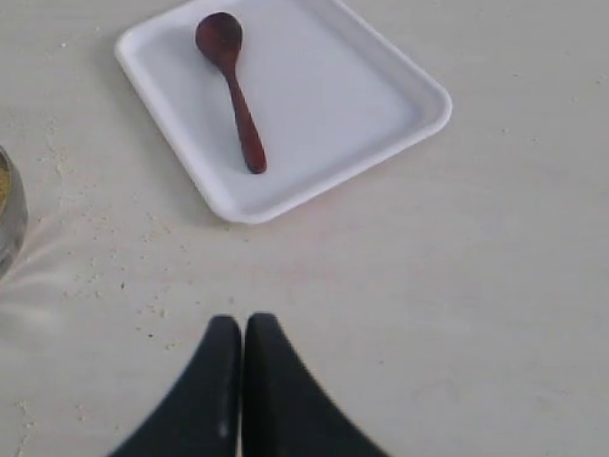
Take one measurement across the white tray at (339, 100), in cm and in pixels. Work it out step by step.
True size ≈ 19.5 cm
Edge pixels: (169, 140), (376, 32)
Size in the image = √((376 − 169)² + (140 − 32)²) = 233 px
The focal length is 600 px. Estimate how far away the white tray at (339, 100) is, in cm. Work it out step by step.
Depth = focal length × true size / size in the image = 600 × 19.5 / 233 = 50.2 cm
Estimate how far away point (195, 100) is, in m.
0.494
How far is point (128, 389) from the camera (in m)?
0.356
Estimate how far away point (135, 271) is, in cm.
40.5
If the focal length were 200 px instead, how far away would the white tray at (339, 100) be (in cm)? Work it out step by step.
Depth = focal length × true size / size in the image = 200 × 19.5 / 233 = 16.7 cm
